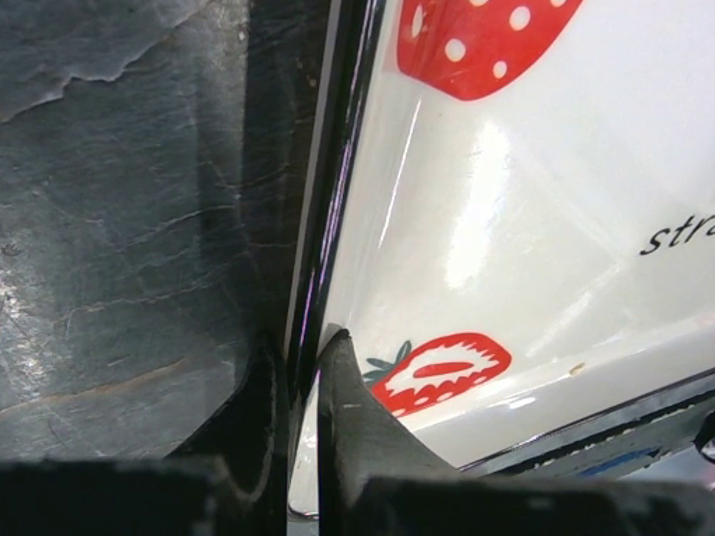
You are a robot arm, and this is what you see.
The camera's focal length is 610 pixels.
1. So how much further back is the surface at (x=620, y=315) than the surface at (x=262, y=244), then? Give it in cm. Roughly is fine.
11
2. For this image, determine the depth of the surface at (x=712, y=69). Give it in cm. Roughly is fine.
14
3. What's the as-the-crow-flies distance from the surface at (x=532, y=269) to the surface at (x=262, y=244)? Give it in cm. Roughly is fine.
9
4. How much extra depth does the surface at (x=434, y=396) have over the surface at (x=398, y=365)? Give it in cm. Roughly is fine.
3
